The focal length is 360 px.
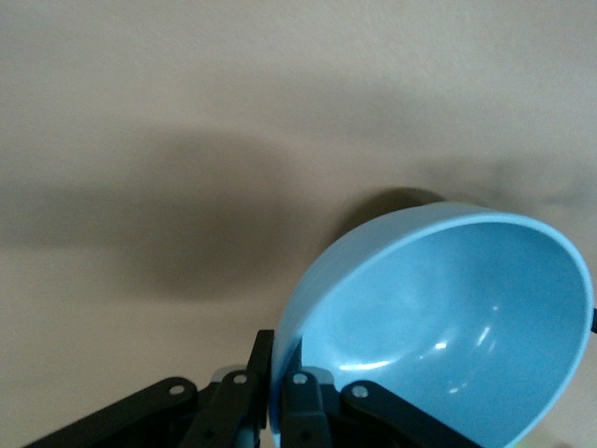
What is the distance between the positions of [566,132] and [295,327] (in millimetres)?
328

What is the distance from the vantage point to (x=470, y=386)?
0.592ft

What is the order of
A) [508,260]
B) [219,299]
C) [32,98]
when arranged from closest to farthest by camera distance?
[508,260]
[32,98]
[219,299]

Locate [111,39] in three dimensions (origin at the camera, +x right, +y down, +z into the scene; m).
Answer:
(-0.107, -0.106, 0.201)

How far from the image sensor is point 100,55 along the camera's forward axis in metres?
0.203

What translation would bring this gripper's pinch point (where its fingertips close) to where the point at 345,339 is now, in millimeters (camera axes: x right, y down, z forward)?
(33, -5, 23)

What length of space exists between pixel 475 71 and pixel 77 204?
29.7cm

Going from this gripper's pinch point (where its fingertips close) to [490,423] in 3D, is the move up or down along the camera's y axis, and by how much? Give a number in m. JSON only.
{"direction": "down", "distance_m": 0.032}

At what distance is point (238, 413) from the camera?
3.70 inches

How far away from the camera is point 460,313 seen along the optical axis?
185 millimetres

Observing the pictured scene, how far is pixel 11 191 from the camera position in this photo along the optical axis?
223 millimetres

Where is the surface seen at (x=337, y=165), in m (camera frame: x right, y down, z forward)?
(0.027, -0.047, 0.273)

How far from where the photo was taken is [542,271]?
154 mm

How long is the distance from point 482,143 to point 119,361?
35.6 cm

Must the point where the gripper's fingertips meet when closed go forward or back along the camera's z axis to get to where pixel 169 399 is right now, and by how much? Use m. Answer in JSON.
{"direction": "back", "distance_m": 0.059}

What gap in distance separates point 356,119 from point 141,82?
0.144 metres

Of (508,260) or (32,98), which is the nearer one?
(508,260)

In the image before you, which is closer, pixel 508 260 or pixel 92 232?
pixel 508 260

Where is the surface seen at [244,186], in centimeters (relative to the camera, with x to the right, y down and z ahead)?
(-4.1, -3.0, 26.2)

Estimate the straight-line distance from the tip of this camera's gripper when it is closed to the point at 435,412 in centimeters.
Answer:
8.8

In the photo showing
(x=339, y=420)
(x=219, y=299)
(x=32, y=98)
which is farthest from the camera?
(x=219, y=299)

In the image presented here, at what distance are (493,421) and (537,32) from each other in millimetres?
269

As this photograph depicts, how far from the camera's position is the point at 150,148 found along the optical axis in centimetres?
23.3

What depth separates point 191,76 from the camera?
0.220 meters

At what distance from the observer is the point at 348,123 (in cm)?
26.0

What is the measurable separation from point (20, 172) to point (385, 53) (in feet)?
0.808

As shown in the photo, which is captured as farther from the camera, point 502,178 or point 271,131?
point 502,178
